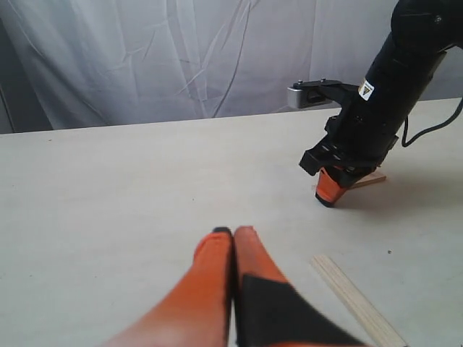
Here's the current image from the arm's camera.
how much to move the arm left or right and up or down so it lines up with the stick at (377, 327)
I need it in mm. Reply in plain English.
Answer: Needs 126 mm right and 176 mm down to point at the stick at (377, 327).
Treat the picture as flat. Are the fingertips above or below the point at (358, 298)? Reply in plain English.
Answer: In the picture, the fingertips are above the point at (358, 298).
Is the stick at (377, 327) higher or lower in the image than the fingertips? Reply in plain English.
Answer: In the image, the stick at (377, 327) appears lower than the fingertips.
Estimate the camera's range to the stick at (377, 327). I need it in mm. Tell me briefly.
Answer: 313 mm, roughly.
